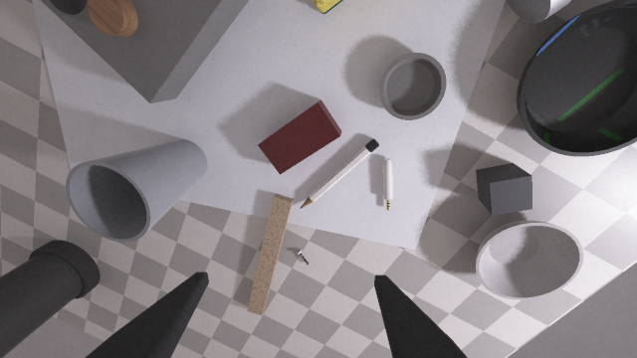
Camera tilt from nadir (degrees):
24°
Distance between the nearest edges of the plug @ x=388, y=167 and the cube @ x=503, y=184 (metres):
0.079m
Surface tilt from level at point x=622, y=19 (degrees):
53°
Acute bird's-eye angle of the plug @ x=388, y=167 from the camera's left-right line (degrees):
84°
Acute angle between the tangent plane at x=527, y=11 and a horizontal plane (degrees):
90°
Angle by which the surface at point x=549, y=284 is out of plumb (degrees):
22°
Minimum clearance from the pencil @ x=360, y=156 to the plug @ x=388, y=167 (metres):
0.014m
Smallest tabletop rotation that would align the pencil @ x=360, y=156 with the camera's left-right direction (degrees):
46°
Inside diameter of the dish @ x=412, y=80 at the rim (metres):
0.047m
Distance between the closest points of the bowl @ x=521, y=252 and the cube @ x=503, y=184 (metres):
0.015m
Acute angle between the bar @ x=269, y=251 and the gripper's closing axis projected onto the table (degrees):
76°
